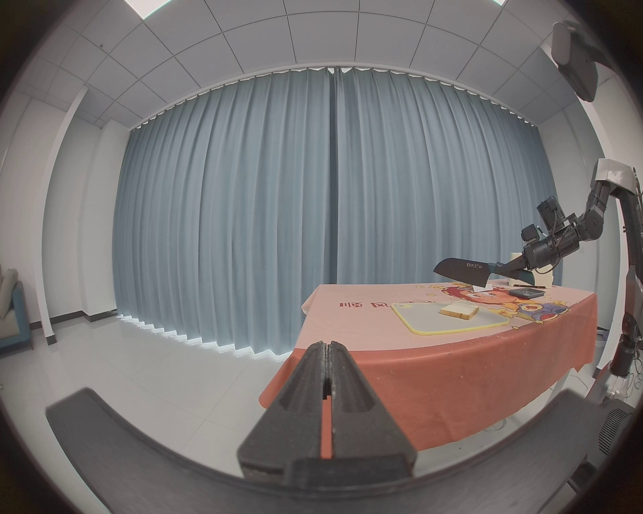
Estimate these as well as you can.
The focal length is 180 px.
The camera sees the point at 424,265 at a depth of four feet.
Measured from the camera, the point at 452,252 is four feet away.
By my estimate, the point at 392,234 is four feet from the camera.
From the camera, the point at 170,250 is more distant than the point at 389,363 by four feet.
The distance from the point at 281,202 to the point at 452,252 is five feet.
In camera coordinates, the point at 209,240 has a depth of four feet.
